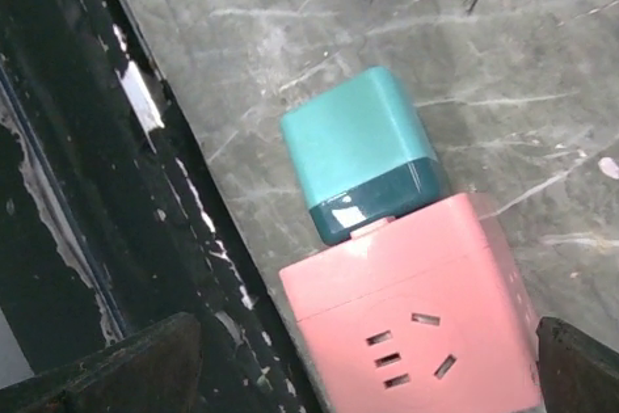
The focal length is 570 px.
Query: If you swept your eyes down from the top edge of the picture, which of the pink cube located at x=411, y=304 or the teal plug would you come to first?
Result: the teal plug
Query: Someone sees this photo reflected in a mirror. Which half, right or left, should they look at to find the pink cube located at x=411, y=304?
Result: left
